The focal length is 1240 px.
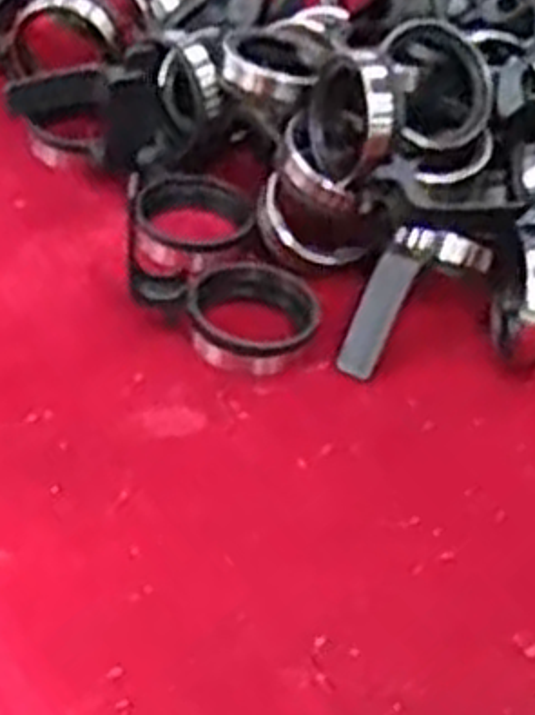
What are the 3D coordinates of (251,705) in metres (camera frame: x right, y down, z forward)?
(-0.006, 0.145, 0.504)

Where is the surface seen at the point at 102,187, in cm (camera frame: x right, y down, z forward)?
(-10.1, -10.2, 77.3)

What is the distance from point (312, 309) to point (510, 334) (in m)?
0.110

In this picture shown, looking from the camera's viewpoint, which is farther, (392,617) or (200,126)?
(200,126)

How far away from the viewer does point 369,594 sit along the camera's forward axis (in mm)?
564

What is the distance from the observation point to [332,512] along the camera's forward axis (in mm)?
596

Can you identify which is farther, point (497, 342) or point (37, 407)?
point (497, 342)

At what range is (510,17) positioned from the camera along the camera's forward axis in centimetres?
80.0

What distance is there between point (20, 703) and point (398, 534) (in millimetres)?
200

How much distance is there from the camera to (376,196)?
708 millimetres

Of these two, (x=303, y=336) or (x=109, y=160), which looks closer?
(x=303, y=336)

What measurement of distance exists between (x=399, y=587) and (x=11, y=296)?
271 millimetres

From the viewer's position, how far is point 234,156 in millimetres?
795

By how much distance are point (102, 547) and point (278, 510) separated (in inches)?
3.50

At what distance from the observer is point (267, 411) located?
64.3 cm

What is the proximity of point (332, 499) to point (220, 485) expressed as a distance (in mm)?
56

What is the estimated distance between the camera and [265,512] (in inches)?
23.14

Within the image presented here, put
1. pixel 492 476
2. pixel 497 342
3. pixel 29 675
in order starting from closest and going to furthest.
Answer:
1. pixel 29 675
2. pixel 492 476
3. pixel 497 342

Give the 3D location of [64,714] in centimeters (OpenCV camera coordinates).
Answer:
(-8.4, 14.7, 49.3)

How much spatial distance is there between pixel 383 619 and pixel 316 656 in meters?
0.040

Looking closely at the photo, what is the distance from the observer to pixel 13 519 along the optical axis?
1.849 ft

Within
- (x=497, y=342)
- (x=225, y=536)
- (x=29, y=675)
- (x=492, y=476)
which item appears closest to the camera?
(x=29, y=675)

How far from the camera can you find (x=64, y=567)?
0.544 metres
